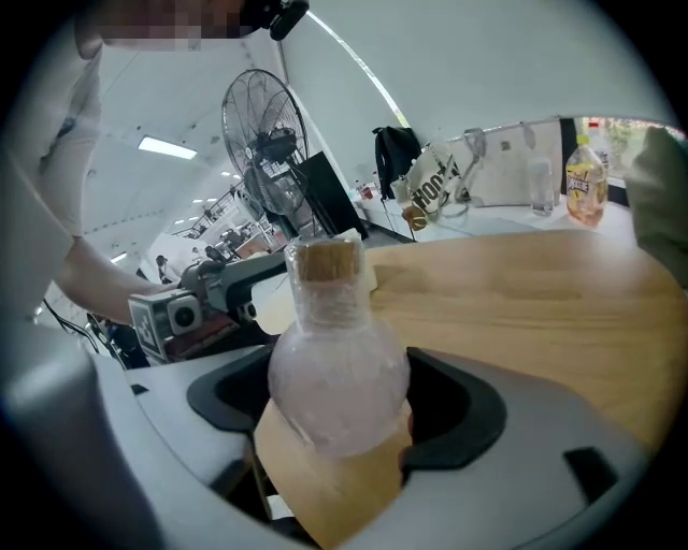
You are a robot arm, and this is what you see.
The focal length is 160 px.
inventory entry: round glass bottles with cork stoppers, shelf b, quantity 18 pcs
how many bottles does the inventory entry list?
18 pcs
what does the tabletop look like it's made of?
light-coloured wood
Where along the depth axis is the standing fan located at column 263, row 141, counting from the camera in centimeters?
65.7 cm from the camera.
what is distance of the surface at column 287, row 382 to the camera
Use centimeters.
I'd estimate 7.1 cm.
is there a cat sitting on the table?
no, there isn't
I'm wondering how far the surface at column 389, row 277 is from the standing fan located at column 263, row 141. Use centimeters.
Around 92.2 cm, point to point.
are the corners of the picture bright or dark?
the corners are dark, with a rounded black edge around the view.
Is it the surface at column 389, row 277 or the surface at column 442, row 168 that's closer to the camera?
Should be the surface at column 389, row 277.
